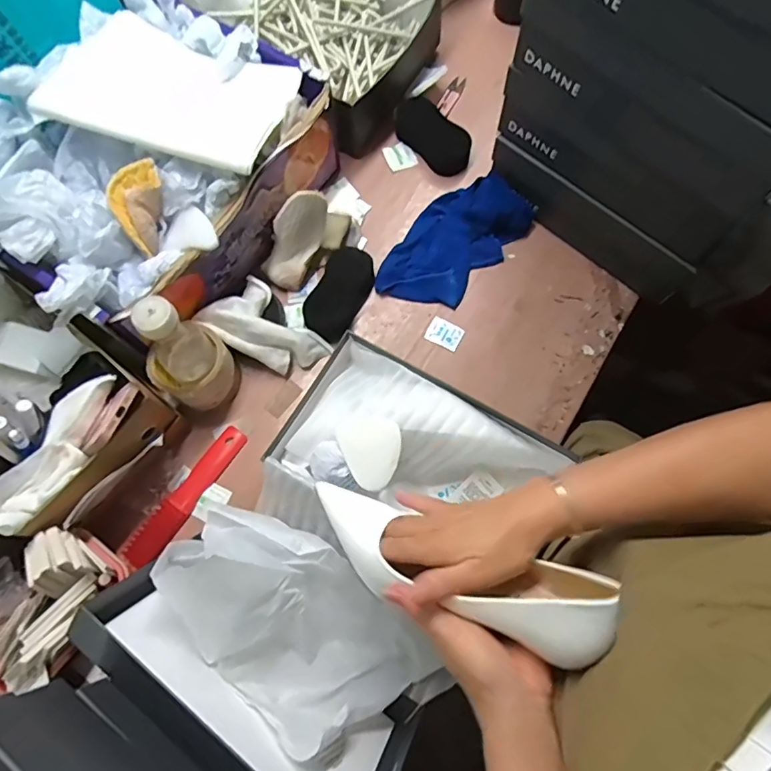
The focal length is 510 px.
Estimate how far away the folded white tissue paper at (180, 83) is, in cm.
59.7
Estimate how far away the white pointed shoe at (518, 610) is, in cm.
40.5
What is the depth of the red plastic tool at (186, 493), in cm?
62.5
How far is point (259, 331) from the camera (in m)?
0.618
